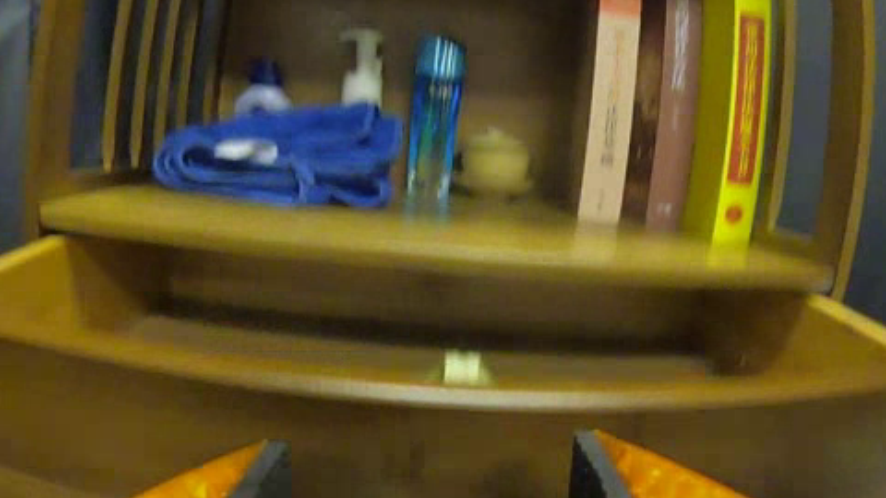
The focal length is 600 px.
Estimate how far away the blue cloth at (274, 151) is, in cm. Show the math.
Physical span ≈ 18.8 cm
Edges: (162, 146), (394, 157)
Span in the image = sqrt((394 - 162)^2 + (157 - 146)^2) = 232 px
Depth = focal length * physical span / span in the image = 600 * 18.8 / 232 = 48.6 cm
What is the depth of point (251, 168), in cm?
44.8
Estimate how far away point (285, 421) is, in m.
0.187
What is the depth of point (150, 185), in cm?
47.4
